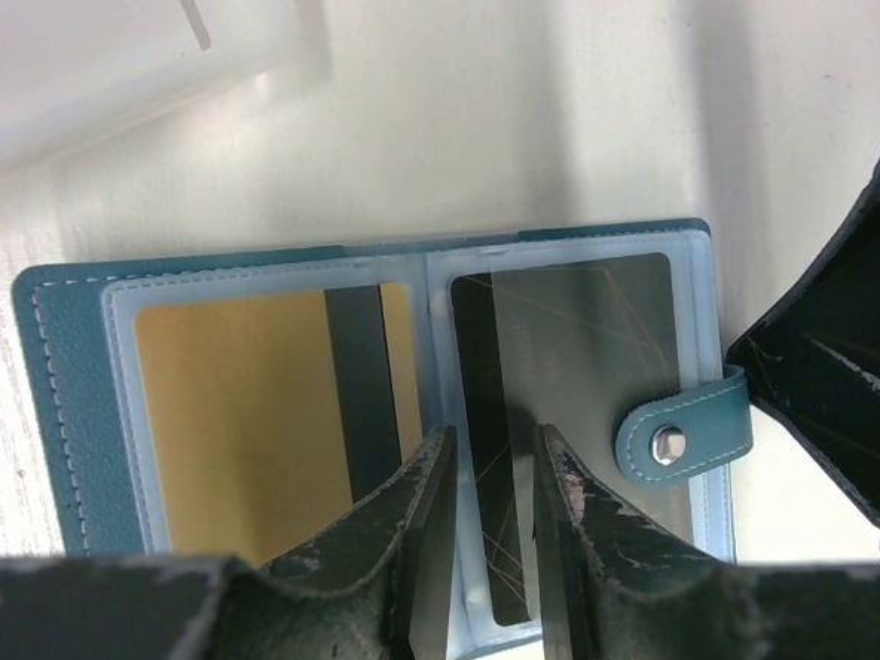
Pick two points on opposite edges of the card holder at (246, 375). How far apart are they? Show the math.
True size: about 16.0 cm
Opposite edges: (52, 477), (750, 427)
Apparent size = sqrt((750 - 52)^2 + (477 - 427)^2) = 700 px
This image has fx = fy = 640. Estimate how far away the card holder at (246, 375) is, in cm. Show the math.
Depth = focal length * true size / apparent size = 640 * 16.0 / 700 = 14.6 cm
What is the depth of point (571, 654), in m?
0.07
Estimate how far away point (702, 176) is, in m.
0.18
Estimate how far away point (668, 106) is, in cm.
17.1
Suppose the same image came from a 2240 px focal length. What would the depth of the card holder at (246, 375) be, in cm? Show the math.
Depth = focal length * true size / apparent size = 2240 * 16.0 / 700 = 51.2 cm
